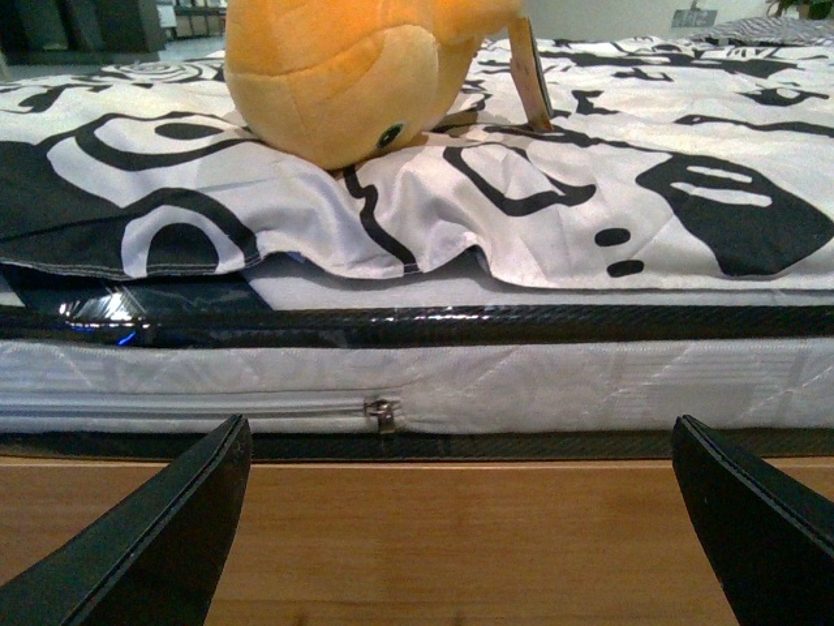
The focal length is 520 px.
What's the offset between my fingertips and the black-and-white quilt seen at (682, 172), per axis of my own frame? No need to be exact. Reply in plain English. -> Should be 0.13 m to the right, 0.00 m up and 0.19 m forward.
is it lined up with the paper tag within 0.044 m or not
Return a boolean. -> false
the move, not forward, that aims the claw at the orange-yellow plush toy? No need to be exact. Tell me briefly. -> It needs 0.04 m to the left and 0.05 m up.
How far past the fingertips, in the pointing direction, is the orange-yellow plush toy? No need to be exact. Tell me briefly. -> I'd say 0.16 m.
find the forward offset of the paper tag from the fingertips along the approach axis
No need to be exact. Tell me briefly. -> Estimated 0.29 m.
